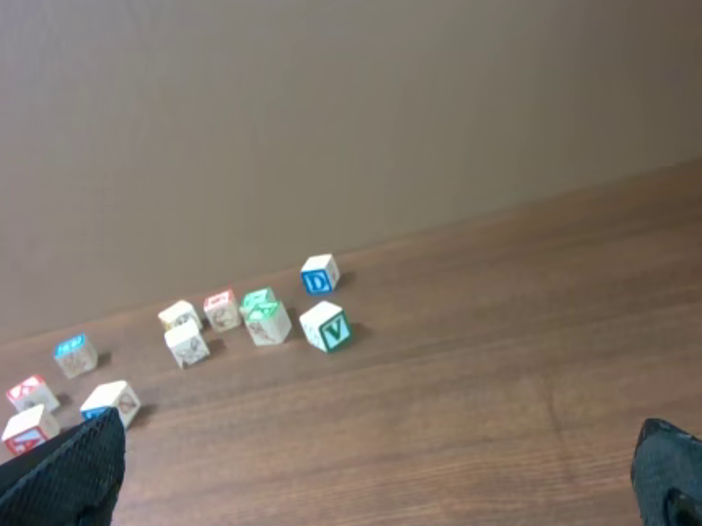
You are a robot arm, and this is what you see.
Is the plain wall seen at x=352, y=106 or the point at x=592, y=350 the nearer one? The point at x=592, y=350.
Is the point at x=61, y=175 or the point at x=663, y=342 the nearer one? The point at x=663, y=342.
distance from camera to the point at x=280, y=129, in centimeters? 57.9 centimetres.
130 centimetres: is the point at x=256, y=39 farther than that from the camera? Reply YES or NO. NO.
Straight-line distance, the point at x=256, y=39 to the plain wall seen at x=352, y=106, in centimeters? 11.8 centimetres.
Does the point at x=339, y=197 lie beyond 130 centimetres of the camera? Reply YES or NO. NO.
